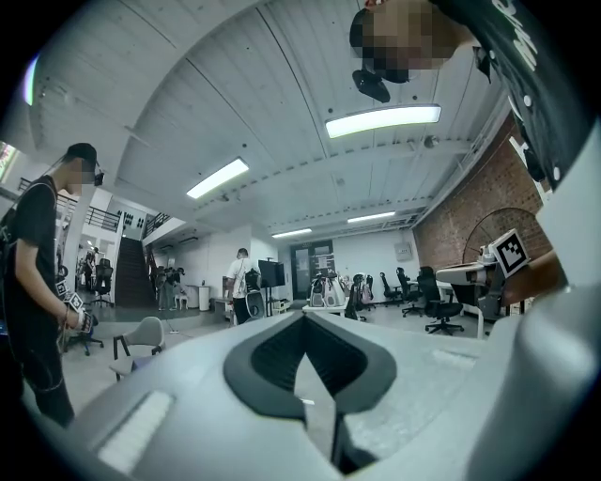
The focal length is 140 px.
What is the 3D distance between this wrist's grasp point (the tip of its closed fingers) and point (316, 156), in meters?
2.262

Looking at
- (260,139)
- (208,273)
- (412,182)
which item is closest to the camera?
(260,139)

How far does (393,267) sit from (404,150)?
3.596 metres

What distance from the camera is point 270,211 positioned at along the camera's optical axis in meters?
3.561

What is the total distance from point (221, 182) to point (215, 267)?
308.0cm

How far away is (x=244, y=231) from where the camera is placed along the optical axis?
385.2 centimetres

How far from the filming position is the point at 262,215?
3748 millimetres

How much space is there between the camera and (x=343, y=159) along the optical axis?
74.02 inches

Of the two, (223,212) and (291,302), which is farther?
(291,302)

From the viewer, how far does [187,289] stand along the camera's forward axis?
3.522 m

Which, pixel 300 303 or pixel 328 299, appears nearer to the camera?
pixel 328 299

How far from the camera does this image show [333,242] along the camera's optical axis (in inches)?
189.50

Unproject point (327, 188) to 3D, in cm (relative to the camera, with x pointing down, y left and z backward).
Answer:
(-108.5, -52.2, -274.3)

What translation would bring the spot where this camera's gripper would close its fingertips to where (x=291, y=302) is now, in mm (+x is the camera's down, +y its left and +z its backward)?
(2168, 371, -4893)

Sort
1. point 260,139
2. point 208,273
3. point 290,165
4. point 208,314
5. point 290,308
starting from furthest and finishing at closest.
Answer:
point 290,308, point 208,273, point 208,314, point 290,165, point 260,139

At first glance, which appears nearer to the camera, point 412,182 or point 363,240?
point 412,182

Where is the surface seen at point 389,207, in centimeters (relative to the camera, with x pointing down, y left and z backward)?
(-92.4, -232.6, -336.5)

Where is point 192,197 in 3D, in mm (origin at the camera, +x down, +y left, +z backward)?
(-956, 2359, -2553)

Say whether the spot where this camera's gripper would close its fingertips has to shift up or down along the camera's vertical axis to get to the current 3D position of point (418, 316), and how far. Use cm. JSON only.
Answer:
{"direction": "down", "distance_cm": 166.4}

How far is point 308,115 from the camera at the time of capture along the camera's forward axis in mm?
1287

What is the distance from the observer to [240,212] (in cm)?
344.2

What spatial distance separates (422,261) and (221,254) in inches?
249.16

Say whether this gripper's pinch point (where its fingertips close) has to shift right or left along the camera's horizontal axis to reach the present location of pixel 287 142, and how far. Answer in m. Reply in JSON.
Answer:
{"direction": "left", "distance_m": 0.188}

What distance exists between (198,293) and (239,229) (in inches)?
93.54

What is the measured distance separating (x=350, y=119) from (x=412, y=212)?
3836mm

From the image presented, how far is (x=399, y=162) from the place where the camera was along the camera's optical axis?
1.935m

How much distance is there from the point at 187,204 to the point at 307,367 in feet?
12.825
